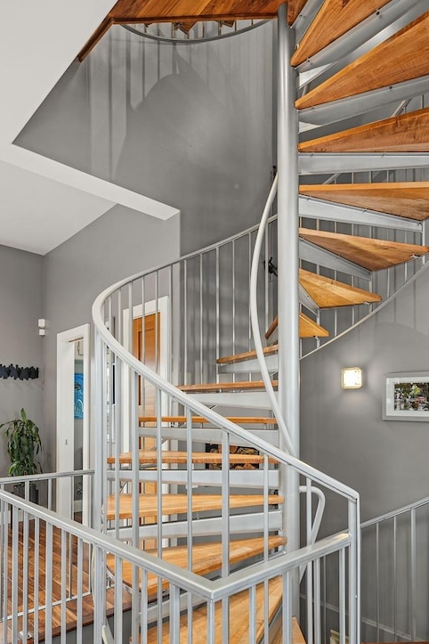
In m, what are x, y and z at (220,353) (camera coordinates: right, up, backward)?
(0.05, -0.25, -4.24)

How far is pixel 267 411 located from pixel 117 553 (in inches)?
103

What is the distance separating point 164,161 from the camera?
413 centimetres

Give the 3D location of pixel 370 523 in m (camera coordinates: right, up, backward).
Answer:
(1.00, -1.28, -3.39)

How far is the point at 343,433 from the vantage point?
4.09m

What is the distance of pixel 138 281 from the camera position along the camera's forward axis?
15.0ft

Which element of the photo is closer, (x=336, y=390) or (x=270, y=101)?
(x=336, y=390)

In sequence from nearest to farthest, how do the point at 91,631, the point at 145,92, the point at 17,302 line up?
the point at 91,631
the point at 145,92
the point at 17,302

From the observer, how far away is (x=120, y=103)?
3.86m

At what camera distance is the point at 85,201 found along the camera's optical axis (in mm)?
4794

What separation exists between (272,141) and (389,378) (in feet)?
8.23

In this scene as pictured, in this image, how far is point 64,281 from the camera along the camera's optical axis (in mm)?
5747

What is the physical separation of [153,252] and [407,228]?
2.00 metres

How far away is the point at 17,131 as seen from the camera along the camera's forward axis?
3.16 metres

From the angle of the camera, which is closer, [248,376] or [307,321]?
[307,321]

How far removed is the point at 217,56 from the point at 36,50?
2.35 m

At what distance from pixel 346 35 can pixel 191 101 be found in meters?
1.96

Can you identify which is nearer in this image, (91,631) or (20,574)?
(91,631)

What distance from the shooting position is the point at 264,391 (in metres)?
2.95

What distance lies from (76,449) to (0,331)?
5.03ft

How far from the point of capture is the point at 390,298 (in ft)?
11.4

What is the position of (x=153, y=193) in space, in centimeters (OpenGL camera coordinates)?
(-45, 96, -403)

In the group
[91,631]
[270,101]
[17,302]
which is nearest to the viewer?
[91,631]
